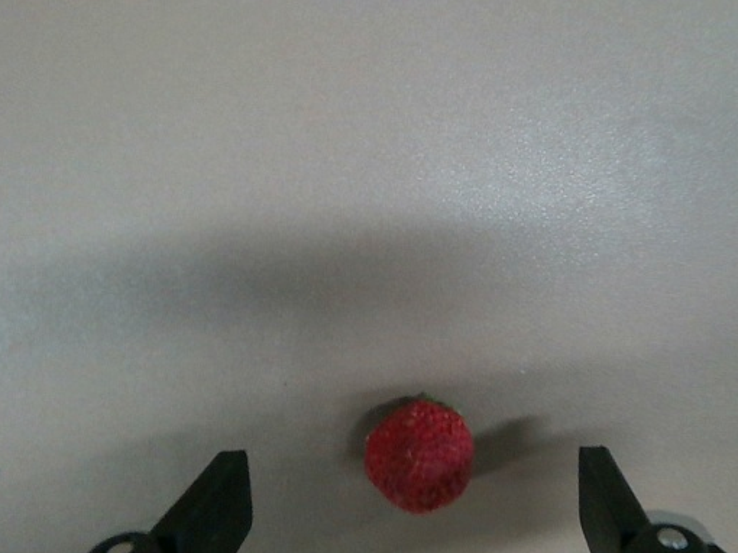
The off-center distance of the small red strawberry from the gripper centerline is 0.2 centimetres right.
The distance between the lens and the small red strawberry is 16.0 centimetres.
